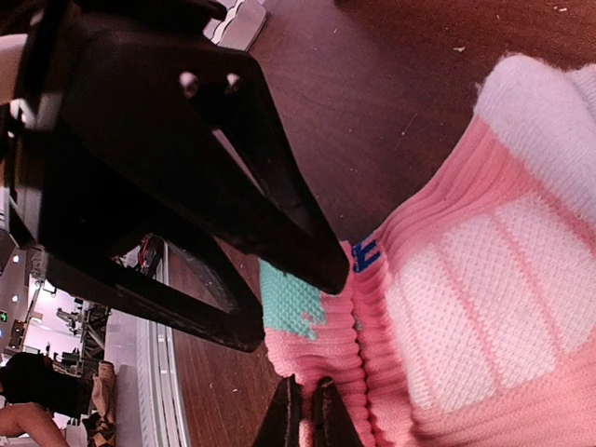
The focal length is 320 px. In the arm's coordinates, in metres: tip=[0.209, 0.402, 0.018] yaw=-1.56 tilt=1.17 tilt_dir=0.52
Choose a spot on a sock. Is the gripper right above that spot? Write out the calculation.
Sock: at (456, 340)
Spot straight below the gripper: (342, 388)
Error right in the image ≈ 0.052 m
Error up in the image ≈ 0.009 m
Image right, in the arm's axes = (cos(yaw), sin(yaw)) = (cos(-1.56), sin(-1.56)) = (0.011, -1.000)
Image up, in the arm's axes = (-sin(yaw), cos(yaw)) = (1.000, 0.011)
Move = error right · image right + error up · image up = 0.052 · (0.011, -1.000) + 0.009 · (1.000, 0.011) = (0.010, -0.052) m
Target = tip + move = (0.209, 0.402) + (0.010, -0.052) = (0.219, 0.350) m
Distance to move = √(0.010² + (-0.052)²) = 0.053 m
Lined up (within 0.02 m)? 0.053 ≥ 0.02, so no
